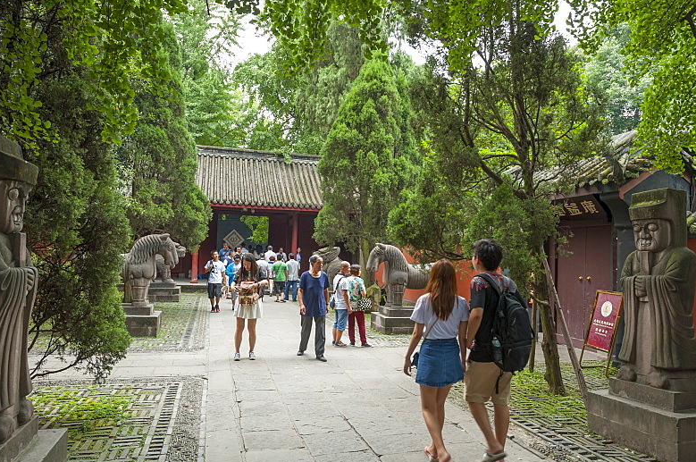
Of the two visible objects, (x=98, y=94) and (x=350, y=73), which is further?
(x=350, y=73)

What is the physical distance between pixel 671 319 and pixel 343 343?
6.38m

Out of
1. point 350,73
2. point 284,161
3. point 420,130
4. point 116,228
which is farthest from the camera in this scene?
point 284,161

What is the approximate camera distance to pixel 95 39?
5.30 m

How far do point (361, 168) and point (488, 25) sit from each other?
8.95m

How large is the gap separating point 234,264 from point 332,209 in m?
3.92

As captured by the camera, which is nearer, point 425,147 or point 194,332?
point 425,147

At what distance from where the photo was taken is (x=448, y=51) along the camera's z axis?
6.61 metres

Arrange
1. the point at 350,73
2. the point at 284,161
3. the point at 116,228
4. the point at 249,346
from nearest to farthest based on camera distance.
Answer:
the point at 116,228, the point at 249,346, the point at 350,73, the point at 284,161

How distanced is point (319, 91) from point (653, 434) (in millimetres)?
16727

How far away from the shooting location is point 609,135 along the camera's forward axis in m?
6.50

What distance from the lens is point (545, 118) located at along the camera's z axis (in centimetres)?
666

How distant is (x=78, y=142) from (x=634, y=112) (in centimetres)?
2492

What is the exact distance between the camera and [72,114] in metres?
4.96

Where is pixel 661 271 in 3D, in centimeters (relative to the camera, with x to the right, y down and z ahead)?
(290, 37, 487)

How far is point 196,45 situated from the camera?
80.8 feet

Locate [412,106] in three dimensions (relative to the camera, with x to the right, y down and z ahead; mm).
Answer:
(854, -1645, 7053)

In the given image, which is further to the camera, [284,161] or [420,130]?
[284,161]

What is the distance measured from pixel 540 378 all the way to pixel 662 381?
115 inches

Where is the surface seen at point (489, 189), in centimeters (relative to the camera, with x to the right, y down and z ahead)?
(190, -56, 712)

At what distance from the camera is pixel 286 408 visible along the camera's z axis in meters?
5.82

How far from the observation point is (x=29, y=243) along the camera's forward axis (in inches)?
189

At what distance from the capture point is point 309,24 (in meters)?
4.82
